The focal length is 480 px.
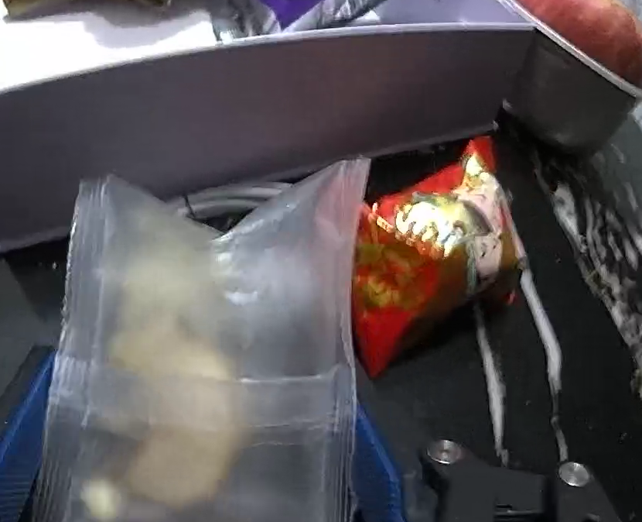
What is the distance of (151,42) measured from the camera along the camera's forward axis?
19.7 cm

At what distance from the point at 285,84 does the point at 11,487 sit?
0.124 m

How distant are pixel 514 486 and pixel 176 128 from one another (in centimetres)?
12.1

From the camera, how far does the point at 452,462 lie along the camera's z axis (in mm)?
80

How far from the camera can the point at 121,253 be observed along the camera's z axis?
119 millimetres

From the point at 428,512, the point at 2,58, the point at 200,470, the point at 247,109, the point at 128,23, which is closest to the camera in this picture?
the point at 428,512

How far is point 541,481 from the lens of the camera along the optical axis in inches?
3.11

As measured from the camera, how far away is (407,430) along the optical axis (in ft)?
0.300

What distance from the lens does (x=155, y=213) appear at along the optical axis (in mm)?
129

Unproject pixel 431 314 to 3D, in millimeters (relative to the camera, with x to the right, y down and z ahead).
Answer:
(31, 15, 128)

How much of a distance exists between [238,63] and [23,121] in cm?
5.9

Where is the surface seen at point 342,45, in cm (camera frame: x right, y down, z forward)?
(0.9, -6.3, 13.2)

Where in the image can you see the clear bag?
[204, 355]

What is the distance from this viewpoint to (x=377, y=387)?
0.439 feet

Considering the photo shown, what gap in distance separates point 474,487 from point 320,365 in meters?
0.048

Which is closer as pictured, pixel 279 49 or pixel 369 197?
pixel 279 49

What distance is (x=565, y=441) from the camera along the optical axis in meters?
0.137

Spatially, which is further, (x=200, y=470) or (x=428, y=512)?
(x=200, y=470)
